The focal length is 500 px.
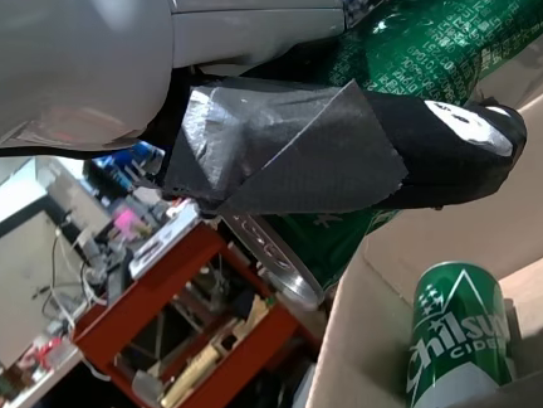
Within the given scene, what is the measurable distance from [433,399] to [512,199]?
13.5cm

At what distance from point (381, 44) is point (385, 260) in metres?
0.206

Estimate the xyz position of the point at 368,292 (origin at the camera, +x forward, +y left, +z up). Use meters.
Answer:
(0.292, -0.057, -0.052)

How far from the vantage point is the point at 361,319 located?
0.275 metres

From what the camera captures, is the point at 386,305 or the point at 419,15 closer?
the point at 419,15

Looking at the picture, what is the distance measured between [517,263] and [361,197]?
0.830 ft

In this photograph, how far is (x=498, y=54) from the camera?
128mm

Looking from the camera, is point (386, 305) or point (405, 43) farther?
point (386, 305)

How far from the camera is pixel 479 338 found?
228 mm

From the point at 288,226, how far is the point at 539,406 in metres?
0.124

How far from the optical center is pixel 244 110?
0.314ft

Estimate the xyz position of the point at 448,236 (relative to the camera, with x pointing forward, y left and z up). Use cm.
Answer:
(30.9, -11.1, -2.0)

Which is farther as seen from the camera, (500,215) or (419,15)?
(500,215)

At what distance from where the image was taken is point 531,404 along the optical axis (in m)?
0.172

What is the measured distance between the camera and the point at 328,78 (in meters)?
0.127

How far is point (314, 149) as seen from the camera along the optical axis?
93 mm

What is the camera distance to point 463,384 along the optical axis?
8.43 inches

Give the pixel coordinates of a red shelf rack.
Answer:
(185,330)

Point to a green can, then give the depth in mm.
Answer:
(461, 13), 124 mm
